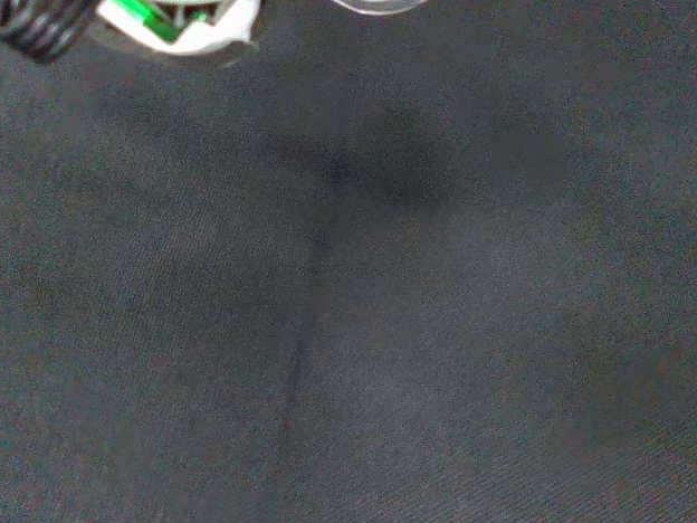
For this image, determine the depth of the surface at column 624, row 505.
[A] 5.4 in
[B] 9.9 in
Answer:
[A] 5.4 in
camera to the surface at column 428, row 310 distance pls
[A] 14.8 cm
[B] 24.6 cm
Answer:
[A] 14.8 cm
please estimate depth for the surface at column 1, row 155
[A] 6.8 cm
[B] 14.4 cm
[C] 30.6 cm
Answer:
[B] 14.4 cm
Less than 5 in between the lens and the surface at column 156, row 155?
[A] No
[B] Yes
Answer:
[A] No
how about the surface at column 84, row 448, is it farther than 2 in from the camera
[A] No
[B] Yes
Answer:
[B] Yes
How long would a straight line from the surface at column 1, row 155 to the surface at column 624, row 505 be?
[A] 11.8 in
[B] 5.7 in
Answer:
[B] 5.7 in
